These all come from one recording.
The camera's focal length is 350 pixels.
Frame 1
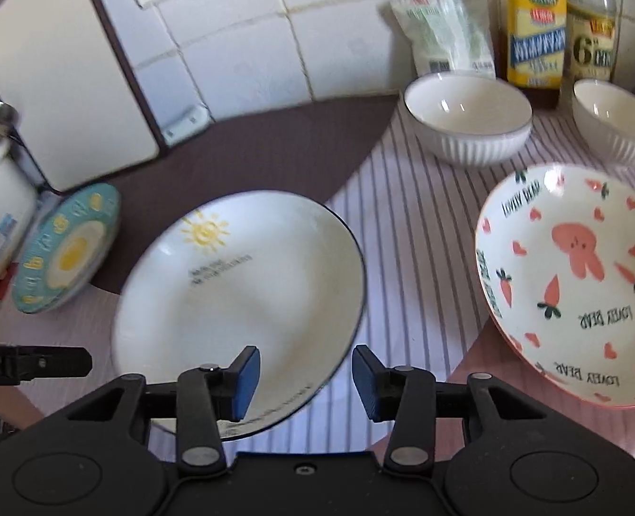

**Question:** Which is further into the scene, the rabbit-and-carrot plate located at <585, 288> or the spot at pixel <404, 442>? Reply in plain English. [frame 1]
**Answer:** Of the rabbit-and-carrot plate located at <585, 288> and the spot at pixel <404, 442>, the more distant from the viewpoint is the rabbit-and-carrot plate located at <585, 288>.

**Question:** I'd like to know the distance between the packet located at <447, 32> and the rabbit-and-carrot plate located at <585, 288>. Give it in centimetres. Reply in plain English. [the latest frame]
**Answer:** From the packet located at <447, 32> to the rabbit-and-carrot plate located at <585, 288> it is 30.1 centimeters.

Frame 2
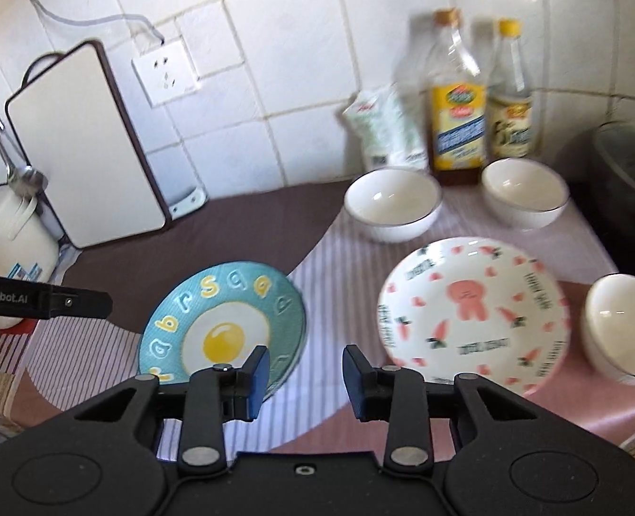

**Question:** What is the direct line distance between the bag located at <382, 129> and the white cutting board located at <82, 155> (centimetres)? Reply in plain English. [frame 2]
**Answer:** Measured point to point, the bag located at <382, 129> and the white cutting board located at <82, 155> are 51.1 centimeters apart.

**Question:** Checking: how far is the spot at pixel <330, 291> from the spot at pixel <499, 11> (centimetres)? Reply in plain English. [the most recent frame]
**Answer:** The distance of the spot at pixel <330, 291> from the spot at pixel <499, 11> is about 47.1 centimeters.

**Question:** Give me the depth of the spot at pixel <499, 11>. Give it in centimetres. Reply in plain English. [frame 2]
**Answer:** The image puts the spot at pixel <499, 11> at a depth of 36.0 centimeters.

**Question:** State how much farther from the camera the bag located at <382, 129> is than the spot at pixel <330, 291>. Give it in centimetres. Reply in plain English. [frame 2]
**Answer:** The additional distance from the camera to the bag located at <382, 129>, beyond the spot at pixel <330, 291>, is 6.7 centimeters.

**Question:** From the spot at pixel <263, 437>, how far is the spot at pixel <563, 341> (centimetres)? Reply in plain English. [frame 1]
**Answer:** The spot at pixel <263, 437> and the spot at pixel <563, 341> sit about 21.1 centimeters from each other.

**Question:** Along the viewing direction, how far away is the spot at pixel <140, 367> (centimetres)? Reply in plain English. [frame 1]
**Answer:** The estimated depth of the spot at pixel <140, 367> from the camera is 20.3 centimeters.

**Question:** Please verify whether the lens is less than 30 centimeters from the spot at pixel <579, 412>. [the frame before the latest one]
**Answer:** Yep

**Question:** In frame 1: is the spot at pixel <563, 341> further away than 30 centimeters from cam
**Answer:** Nope

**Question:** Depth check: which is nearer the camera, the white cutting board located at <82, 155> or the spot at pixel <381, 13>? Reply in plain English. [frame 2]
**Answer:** The white cutting board located at <82, 155> and the spot at pixel <381, 13> differ in depth, and the closer of them is the spot at pixel <381, 13>.

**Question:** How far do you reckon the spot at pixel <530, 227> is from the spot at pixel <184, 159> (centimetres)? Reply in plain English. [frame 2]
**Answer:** Between the spot at pixel <530, 227> and the spot at pixel <184, 159>, the distance is 55.2 centimeters.

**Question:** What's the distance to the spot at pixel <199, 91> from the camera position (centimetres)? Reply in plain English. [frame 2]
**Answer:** The spot at pixel <199, 91> is at a depth of 48.3 centimeters.

